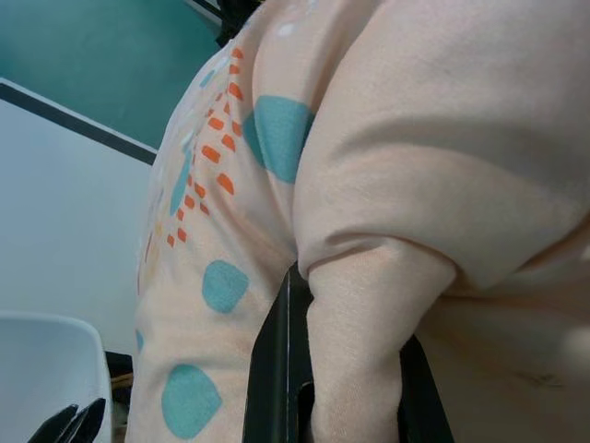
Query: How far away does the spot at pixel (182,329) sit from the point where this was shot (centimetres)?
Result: 11.6
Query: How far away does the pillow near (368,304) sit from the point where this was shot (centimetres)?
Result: 6.1
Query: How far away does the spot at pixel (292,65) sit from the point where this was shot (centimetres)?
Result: 9.6
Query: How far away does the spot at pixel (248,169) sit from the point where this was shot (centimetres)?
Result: 11.2
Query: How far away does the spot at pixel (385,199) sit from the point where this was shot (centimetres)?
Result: 6.2
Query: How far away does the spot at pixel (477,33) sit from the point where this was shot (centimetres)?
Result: 6.1
